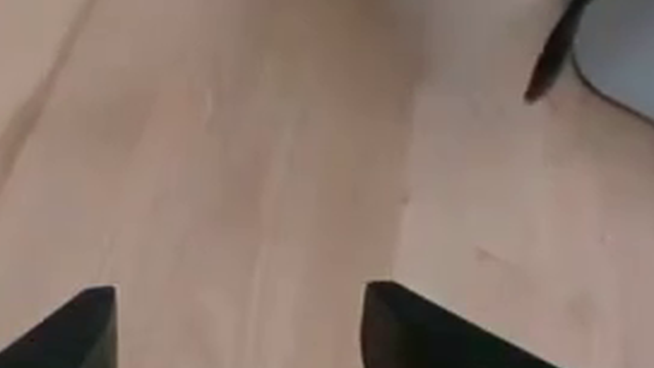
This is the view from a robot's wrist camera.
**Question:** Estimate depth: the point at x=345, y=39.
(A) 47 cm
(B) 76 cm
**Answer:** (A) 47 cm

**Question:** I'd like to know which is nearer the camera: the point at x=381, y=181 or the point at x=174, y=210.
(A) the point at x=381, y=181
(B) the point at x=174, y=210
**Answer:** (B) the point at x=174, y=210

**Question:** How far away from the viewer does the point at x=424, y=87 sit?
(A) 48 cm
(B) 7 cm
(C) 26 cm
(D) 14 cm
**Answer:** (A) 48 cm

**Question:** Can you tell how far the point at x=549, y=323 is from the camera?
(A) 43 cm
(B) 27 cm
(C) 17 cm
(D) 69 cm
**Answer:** (A) 43 cm

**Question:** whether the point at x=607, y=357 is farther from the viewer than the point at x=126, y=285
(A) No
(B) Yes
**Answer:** (B) Yes

